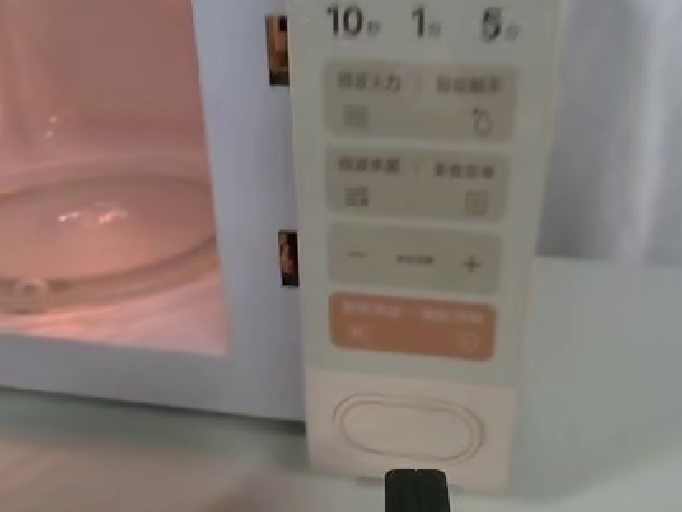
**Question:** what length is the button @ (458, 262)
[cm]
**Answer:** around 5.7 cm

